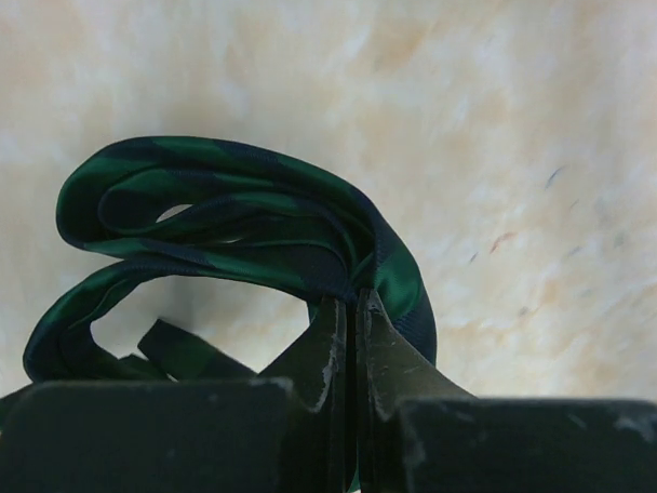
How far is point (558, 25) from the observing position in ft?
1.089

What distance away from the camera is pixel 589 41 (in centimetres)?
34.0

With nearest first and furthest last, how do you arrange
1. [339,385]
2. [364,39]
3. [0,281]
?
1. [339,385]
2. [0,281]
3. [364,39]

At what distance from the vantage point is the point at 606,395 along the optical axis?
35.3 cm

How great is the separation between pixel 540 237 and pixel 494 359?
0.095m

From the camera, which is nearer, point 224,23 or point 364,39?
point 224,23

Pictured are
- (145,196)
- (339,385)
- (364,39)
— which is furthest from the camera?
(364,39)

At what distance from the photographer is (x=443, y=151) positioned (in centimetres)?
30.9

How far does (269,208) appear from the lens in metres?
0.185

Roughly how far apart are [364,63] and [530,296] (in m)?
0.200

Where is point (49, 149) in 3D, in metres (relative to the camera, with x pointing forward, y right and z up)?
(0.248, -0.145, 0.050)

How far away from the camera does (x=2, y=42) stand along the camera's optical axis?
0.791 feet

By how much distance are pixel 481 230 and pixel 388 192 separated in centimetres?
7.4

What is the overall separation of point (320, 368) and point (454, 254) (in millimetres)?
244

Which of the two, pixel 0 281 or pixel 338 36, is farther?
pixel 338 36

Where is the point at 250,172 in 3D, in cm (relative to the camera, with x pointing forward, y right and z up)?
(18.9, -3.1, 3.0)

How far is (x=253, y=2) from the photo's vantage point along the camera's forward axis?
274 mm

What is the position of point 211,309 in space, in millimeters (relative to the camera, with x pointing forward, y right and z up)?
(272, -67, -36)

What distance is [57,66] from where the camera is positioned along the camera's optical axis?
24.8 cm

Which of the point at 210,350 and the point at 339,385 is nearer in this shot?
the point at 339,385

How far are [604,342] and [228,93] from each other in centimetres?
32.7

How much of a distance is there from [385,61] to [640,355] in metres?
0.305

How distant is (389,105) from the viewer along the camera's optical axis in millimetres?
298
